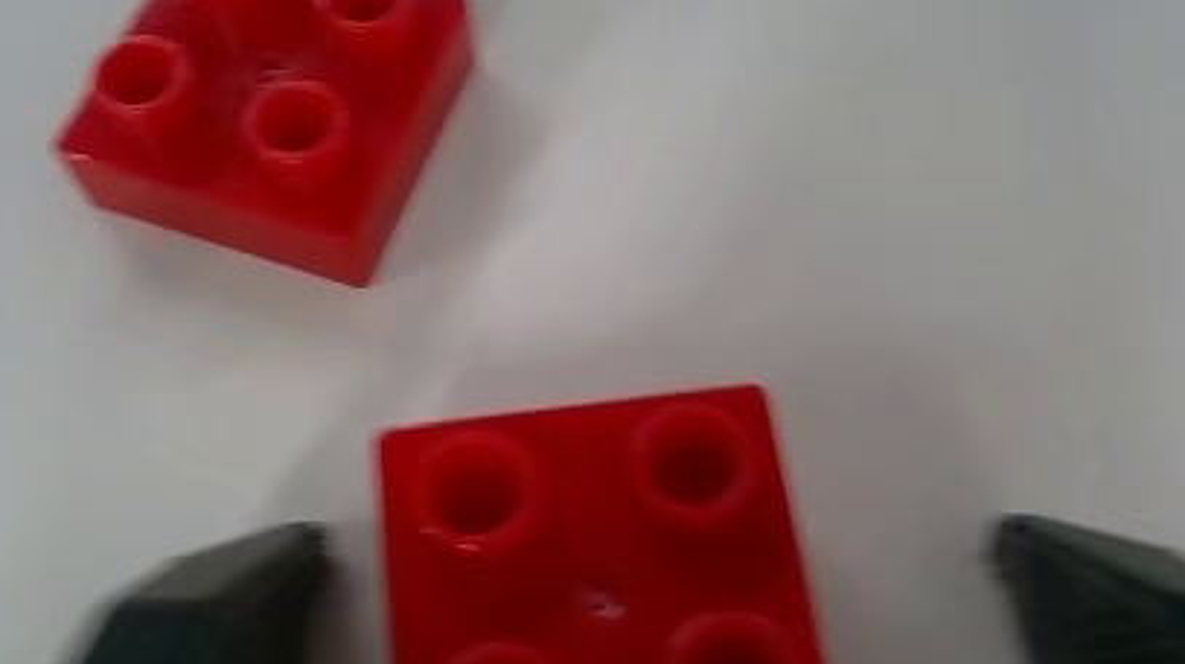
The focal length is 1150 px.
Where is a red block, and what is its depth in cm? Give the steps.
Pixel: (607, 650)
Opposite edges: (391, 641), (806, 586)
Apparent size = sqrt((806 - 391)^2 + (641 - 586)^2) = 419 px
Physical size: about 3.2 cm
Depth = focal length * physical size / apparent size = 1150 * 3.2 / 419 = 8.8 cm
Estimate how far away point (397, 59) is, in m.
0.110
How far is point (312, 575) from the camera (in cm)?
9.7
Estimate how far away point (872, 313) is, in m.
0.110
